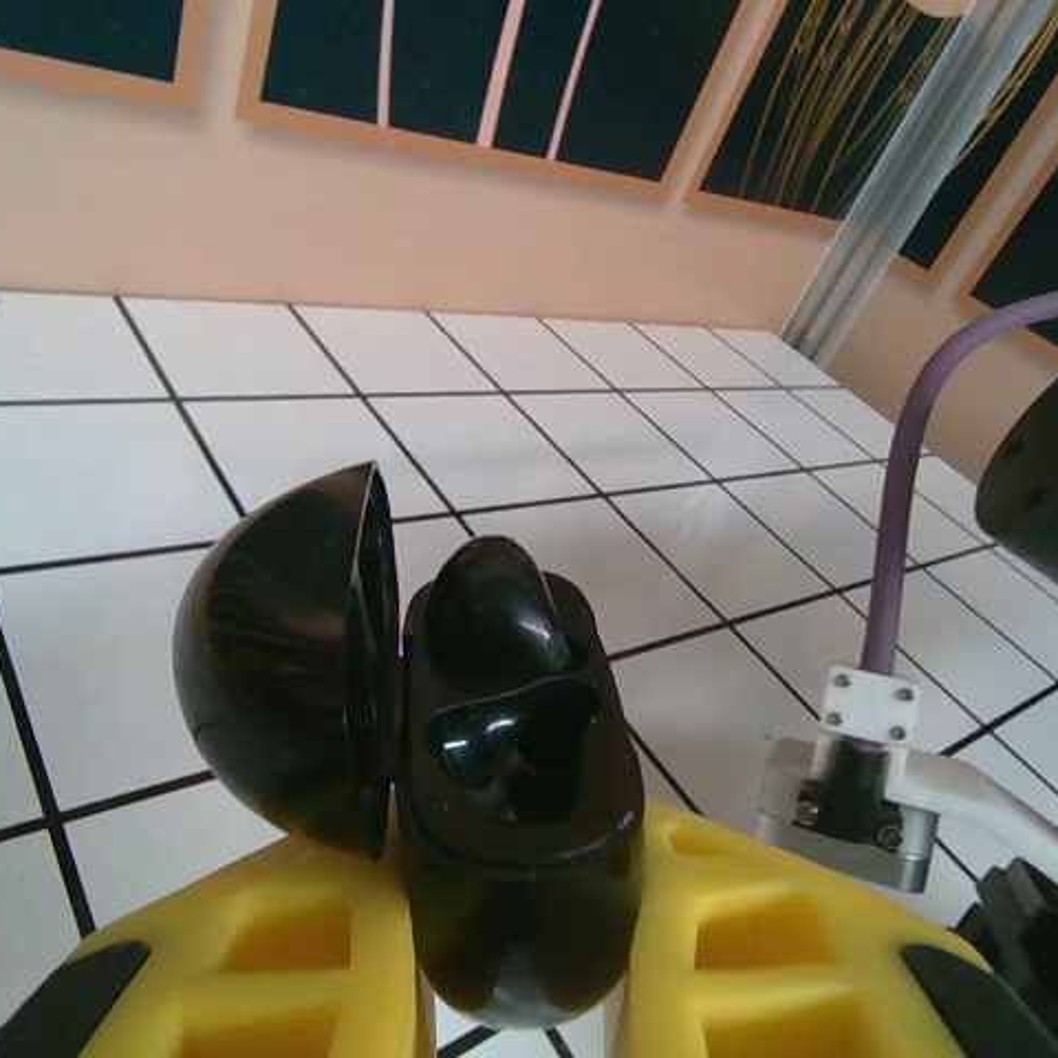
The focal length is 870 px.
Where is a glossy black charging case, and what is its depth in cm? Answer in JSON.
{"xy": [483, 715], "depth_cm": 7.6}
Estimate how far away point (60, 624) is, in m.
0.29
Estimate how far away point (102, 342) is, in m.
0.42
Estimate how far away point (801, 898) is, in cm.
6.8
